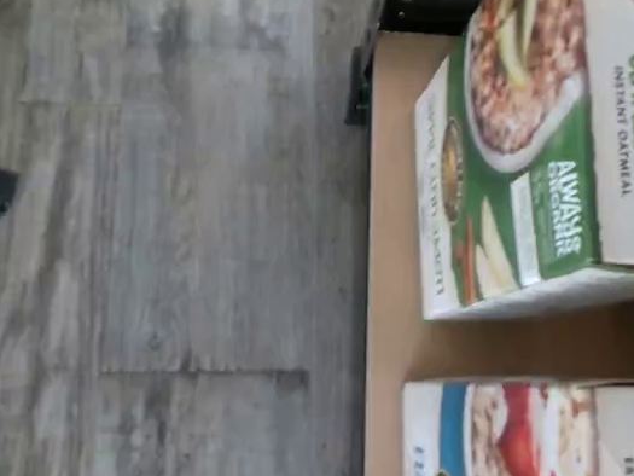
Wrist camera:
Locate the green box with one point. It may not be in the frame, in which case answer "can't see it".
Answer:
x=557, y=128
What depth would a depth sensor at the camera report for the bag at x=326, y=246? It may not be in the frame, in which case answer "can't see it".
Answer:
can't see it
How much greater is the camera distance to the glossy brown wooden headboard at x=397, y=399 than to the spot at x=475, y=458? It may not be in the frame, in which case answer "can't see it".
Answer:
can't see it
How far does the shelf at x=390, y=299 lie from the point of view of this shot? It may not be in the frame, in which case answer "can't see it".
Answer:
40.7cm
